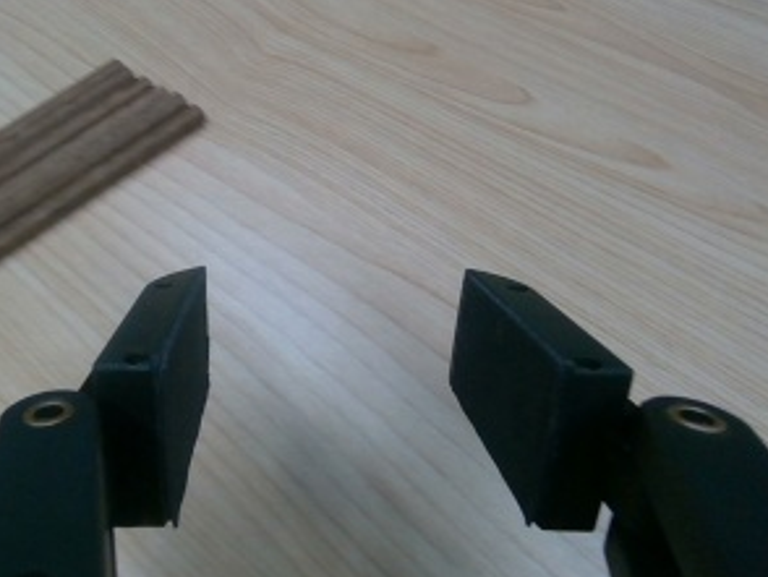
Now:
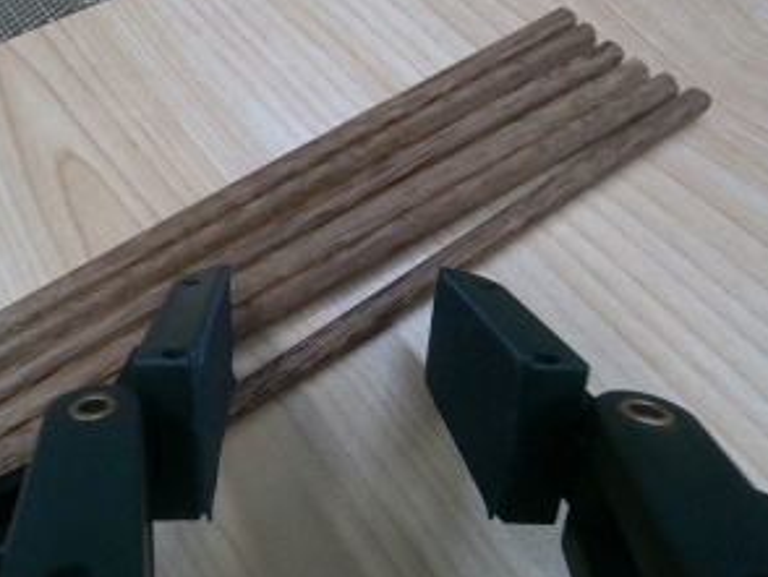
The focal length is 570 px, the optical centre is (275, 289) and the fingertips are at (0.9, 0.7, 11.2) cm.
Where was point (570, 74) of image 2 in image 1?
[110, 103]
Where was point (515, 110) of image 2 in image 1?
[67, 136]
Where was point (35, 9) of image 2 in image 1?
out of view
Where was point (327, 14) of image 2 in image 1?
out of view
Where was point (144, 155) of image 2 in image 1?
out of view
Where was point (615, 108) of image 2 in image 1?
[137, 122]
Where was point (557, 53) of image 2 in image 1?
[103, 91]
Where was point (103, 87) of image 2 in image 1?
out of view
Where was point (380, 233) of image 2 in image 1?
out of view
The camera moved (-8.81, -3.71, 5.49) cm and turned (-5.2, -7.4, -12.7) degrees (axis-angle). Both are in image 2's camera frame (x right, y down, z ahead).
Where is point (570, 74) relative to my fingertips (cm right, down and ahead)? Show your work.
Same point in image 1: (110, 103)
Lens distortion: small
Without the rotation = (110, 103) rotated by (5.2, 7.4, 12.7) degrees = (233, 25)
Disparity in x = 233 - 570 = -337 px
Pixels from centre = 233 - 275 = -42 px
Depth = (focal length * move right - pixels from centre * move ahead) / disparity = (570 * (-8.81) - (-42) * 5.49) / (-337) = (-5021.7 - (-230.58)) / (-337) = -4791.12 / (-337) = 14.2 cm
Right of the camera = (x - centre x) * depth / focal length = (570 - 275) * 14.2 / 570 = 7.3 cm
Down from the camera = (y - centre y) * depth / focal length = (74 - 289) * 14.2 / 570 = -5.4 cm
From the fingertips = (right, down, depth) - fingertips = (7.3, -5.4, 14.2) - (0.9, 0.7, 11.2) = (6.4, -6.1, 3.0) cm
Between the fingers? no
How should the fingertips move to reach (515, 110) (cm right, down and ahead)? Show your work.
Same point in image 1: (67, 136)
Lens distortion: small
Without the rotation = (67, 136) rotated by (5.2, 7.4, 12.7) degrees = (185, 51)
Disparity in x = 185 - 515 = -330 px
Pixels from centre = 185 - 275 = -90 px
Depth = (focal length * move right - pixels from centre * move ahead) / disparity = (570 * (-8.81) - (-90) * 5.49) / (-330) = (-5021.7 - (-494.1)) / (-330) = -4527.6 / (-330) = 13.7 cm
Right of the camera = (x - centre x) * depth / focal length = (515 - 275) * 13.7 / 570 = 5.8 cm
Down from the camera = (y - centre y) * depth / focal length = (110 - 289) * 13.7 / 570 = -4.3 cm
From the fingertips = (right, down, depth) - fingertips = (5.8, -4.3, 13.7) - (0.9, 0.7, 11.2) = (4.9, -5.0, 2.5) cm
Between the fingers? no
